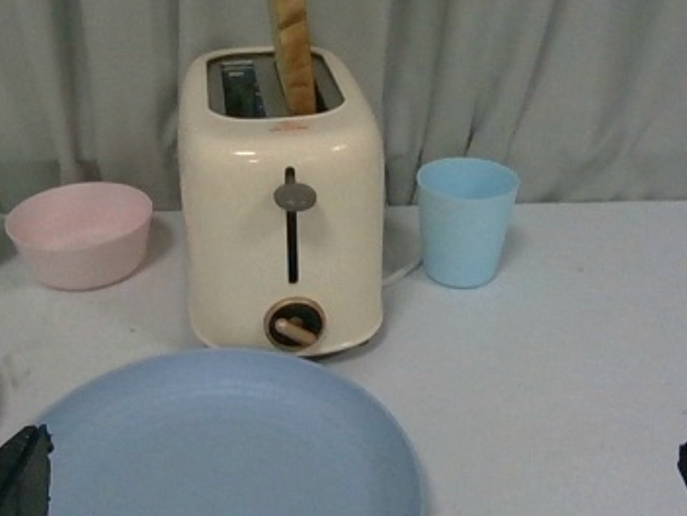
Q1. How far to the side of the end effector does the blue plate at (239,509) lie?
A1. 1.0 inches to the left

Q2. Along the gripper's forward direction, how far do the fingertips have left to the blue plate?
A2. approximately 8.5 inches

Q3. how far r the fingers from the toaster
A3. approximately 13.7 inches

Q4. Where is the blue plate vertically relative to where my hand is pointing, in the wrist camera image?
A4. 10.1 inches down

